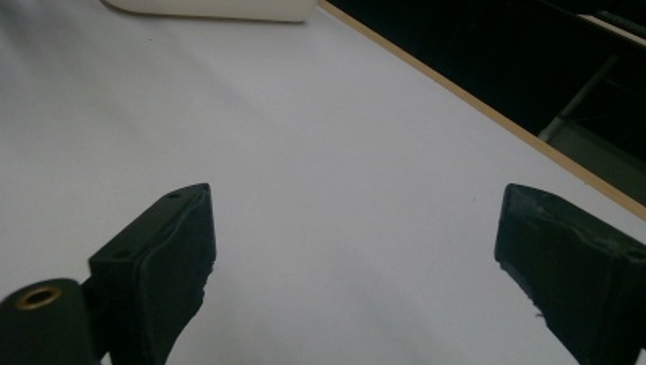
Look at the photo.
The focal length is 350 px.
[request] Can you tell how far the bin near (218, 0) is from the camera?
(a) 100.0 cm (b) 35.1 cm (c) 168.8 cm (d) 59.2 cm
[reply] b
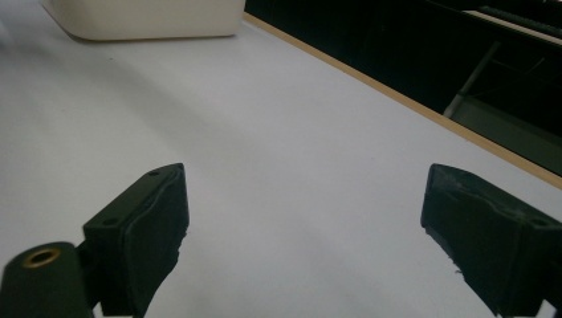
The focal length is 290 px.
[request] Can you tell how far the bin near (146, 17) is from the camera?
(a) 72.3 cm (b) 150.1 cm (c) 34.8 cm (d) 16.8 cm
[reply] c
